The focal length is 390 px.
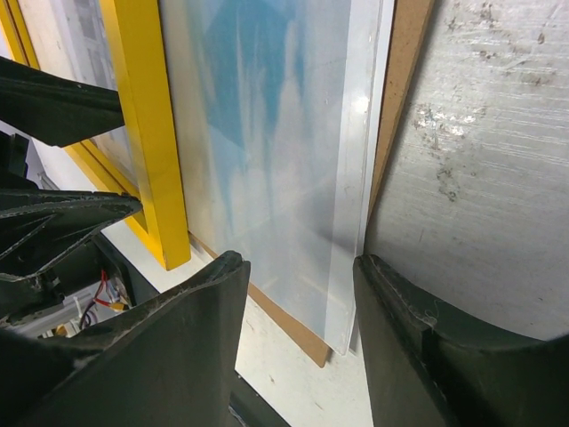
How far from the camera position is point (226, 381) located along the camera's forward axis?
11.9cm

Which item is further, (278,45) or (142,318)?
(278,45)

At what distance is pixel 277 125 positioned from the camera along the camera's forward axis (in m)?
0.16

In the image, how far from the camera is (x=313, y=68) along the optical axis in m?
0.13

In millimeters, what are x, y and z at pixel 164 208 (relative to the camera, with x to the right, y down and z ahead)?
(-74, -3, 246)

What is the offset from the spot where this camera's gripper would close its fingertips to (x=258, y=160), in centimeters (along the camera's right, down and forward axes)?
(-1.8, -4.2, 2.8)

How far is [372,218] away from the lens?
0.14m

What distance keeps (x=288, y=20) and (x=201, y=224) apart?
150 millimetres

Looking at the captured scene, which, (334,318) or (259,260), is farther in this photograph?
(259,260)

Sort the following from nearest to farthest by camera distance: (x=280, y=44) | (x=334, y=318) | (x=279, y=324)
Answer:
(x=280, y=44) < (x=334, y=318) < (x=279, y=324)

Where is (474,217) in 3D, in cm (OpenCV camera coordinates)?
(5.4, 0.1, 10.7)

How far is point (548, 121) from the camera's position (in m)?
0.08

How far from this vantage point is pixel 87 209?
7.70 inches

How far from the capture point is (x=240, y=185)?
0.648 ft

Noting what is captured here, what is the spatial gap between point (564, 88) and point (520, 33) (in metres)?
0.02

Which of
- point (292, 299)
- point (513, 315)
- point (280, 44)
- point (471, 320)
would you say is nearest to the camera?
point (471, 320)

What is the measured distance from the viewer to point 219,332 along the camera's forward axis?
0.11 m

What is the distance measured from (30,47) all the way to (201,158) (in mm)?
336

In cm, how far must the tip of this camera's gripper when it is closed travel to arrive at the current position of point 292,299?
6.2

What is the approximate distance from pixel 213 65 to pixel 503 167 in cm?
12.9

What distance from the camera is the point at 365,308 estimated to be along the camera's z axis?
0.416ft

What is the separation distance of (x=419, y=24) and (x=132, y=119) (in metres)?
0.16

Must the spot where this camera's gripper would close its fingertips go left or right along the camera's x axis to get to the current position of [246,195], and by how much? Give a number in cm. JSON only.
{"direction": "left", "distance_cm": 2.5}

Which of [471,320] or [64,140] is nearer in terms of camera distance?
[471,320]

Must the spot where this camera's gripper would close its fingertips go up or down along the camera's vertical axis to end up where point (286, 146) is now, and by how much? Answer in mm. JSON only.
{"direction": "up", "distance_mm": 45}

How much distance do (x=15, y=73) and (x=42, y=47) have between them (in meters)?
0.23

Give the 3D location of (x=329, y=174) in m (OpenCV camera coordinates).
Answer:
(0.017, -0.015, 0.146)
